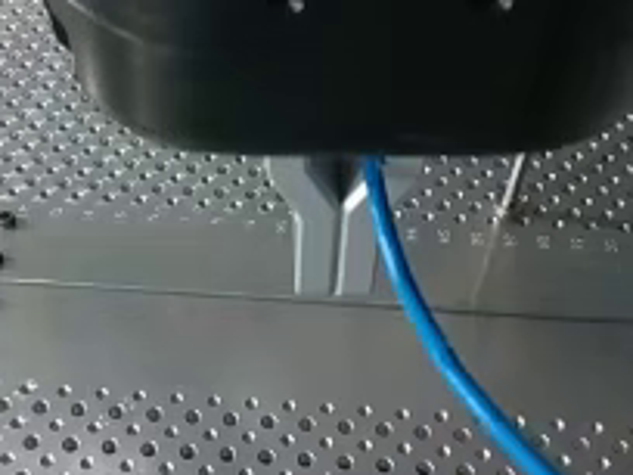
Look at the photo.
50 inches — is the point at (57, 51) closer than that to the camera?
yes
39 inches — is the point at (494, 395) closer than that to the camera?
yes
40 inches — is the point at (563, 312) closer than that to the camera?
yes
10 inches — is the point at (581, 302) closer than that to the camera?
no
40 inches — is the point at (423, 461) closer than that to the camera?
yes
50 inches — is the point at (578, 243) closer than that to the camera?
yes
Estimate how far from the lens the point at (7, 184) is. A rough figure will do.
Around 23 inches.
